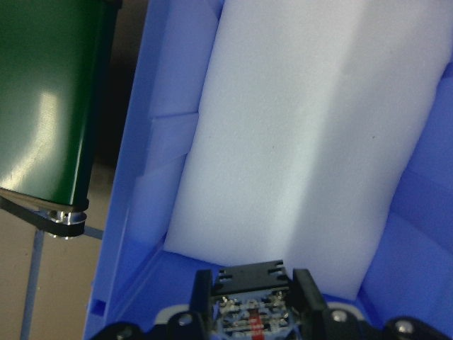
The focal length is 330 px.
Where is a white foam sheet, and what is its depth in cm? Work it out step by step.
Location: (320, 88)
Opposite edges: (202, 98), (411, 152)
Size in the image = sqrt((411 - 202)**2 + (152 - 98)**2) = 216 px
Physical size ~ 17.3 cm
Distance = focal length * physical size / size in the image = 330 * 17.3 / 216 = 26.4 cm
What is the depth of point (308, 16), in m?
0.251
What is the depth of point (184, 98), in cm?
22.1
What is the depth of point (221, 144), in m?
0.276
